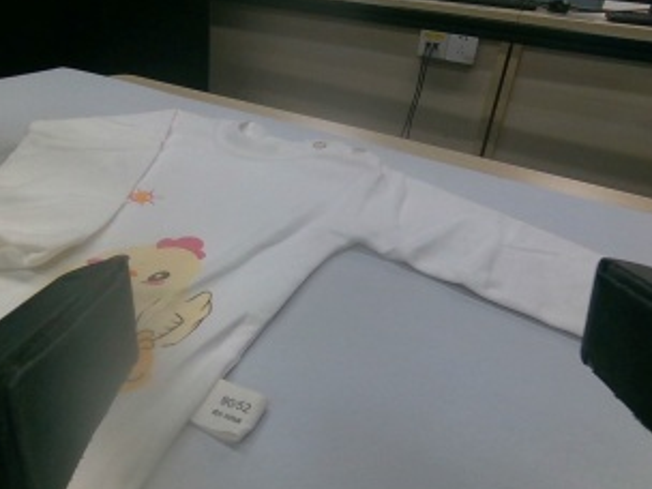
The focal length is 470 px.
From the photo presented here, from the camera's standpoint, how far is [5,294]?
22.7 centimetres

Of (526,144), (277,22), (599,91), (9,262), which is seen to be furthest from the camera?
(277,22)

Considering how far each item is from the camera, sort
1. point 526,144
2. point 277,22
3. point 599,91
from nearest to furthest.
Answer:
1. point 599,91
2. point 526,144
3. point 277,22

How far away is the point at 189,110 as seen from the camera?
512mm

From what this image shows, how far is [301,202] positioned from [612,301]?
26.3cm

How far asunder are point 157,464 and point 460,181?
1.069 feet

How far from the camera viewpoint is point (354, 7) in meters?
1.436

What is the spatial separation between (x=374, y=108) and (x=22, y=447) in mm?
1597

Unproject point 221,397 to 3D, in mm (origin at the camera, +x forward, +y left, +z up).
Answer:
(186, 42, -61)

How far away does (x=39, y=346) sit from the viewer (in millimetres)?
60

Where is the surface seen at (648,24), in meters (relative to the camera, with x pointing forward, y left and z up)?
(1.206, -0.833, 0.568)

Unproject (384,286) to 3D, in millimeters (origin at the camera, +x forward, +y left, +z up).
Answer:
(264, -33, -23)

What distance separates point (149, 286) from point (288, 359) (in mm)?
87

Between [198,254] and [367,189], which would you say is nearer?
[198,254]

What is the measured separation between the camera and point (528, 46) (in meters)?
1.319

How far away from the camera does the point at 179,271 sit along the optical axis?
257mm

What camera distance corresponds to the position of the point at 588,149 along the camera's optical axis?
1.377 m

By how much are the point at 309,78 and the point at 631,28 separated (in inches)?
36.92

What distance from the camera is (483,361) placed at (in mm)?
220

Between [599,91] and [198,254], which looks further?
[599,91]

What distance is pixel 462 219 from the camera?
33.7 cm

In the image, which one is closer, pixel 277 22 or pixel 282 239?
pixel 282 239

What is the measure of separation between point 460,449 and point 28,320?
0.532 ft
